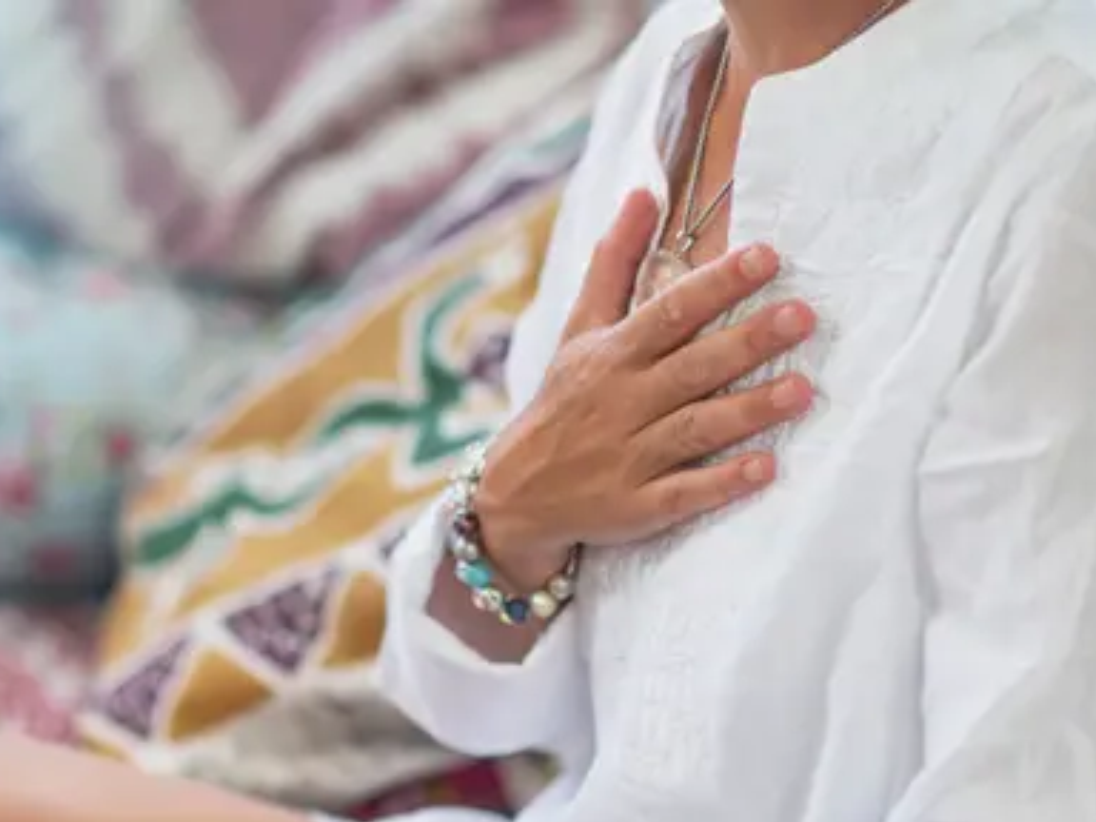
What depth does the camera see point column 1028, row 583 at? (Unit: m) Around 1.95 m.
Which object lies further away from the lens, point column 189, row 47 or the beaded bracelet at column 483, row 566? Looks like point column 189, row 47.
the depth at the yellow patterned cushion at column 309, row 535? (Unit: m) Looks like 2.77 m.
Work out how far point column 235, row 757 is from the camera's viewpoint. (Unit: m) Maybe 2.67 m.
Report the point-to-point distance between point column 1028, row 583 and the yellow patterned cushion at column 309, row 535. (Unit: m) 0.86 m
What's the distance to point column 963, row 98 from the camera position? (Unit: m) Looks like 2.01 m.
